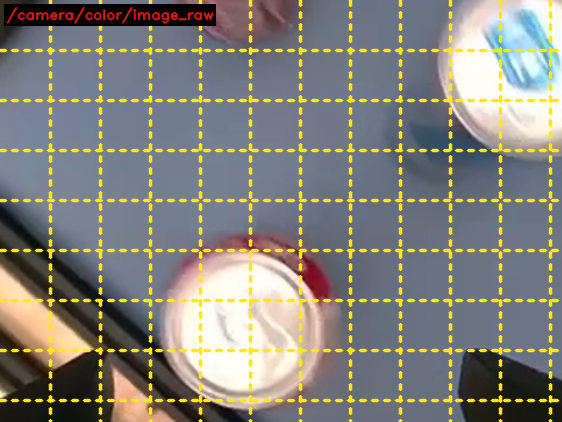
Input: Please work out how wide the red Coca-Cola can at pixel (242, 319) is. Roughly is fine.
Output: 60 millimeters.
